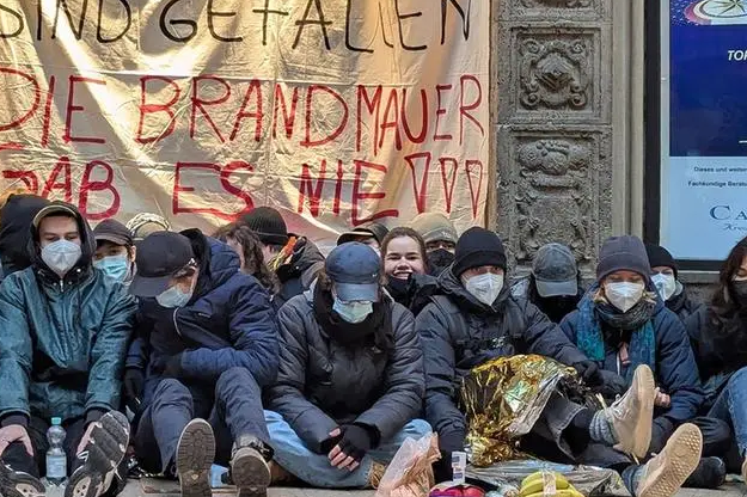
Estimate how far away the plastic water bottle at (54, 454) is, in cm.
868.0
